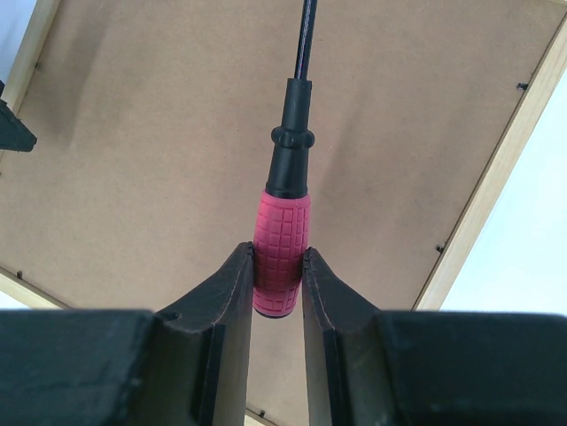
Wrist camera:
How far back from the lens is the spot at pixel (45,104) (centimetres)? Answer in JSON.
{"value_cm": 30.7}
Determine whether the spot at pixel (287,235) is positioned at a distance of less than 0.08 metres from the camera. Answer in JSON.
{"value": false}
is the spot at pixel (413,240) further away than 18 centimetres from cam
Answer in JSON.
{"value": true}
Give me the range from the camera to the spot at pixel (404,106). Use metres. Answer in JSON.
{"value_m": 0.261}
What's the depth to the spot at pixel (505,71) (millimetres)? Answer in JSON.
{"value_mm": 251}
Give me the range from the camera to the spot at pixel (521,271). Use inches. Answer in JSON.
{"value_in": 10.0}
